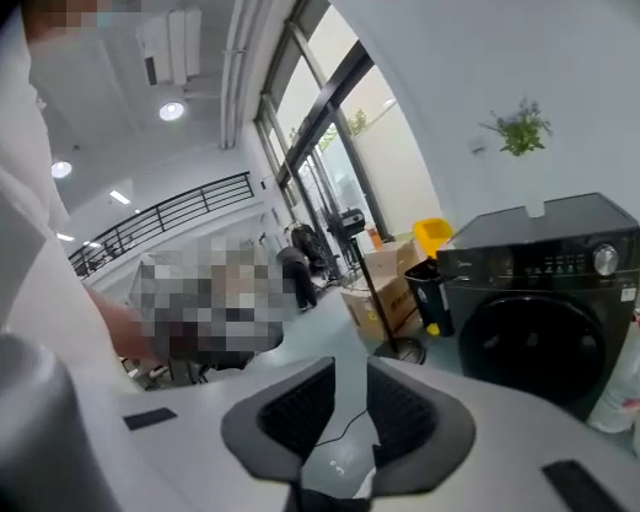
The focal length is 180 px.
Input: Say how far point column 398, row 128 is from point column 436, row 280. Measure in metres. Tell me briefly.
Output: About 1.36 m.
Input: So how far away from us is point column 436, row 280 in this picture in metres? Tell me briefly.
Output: Roughly 1.02 m.
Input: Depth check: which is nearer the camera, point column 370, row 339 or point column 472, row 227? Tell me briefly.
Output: Closer: point column 472, row 227
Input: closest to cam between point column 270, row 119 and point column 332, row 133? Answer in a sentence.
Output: The closer one is point column 332, row 133.
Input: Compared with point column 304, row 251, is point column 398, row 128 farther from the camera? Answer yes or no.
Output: No
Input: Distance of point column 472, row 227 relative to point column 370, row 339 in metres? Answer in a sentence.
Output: My estimate is 1.33 m.
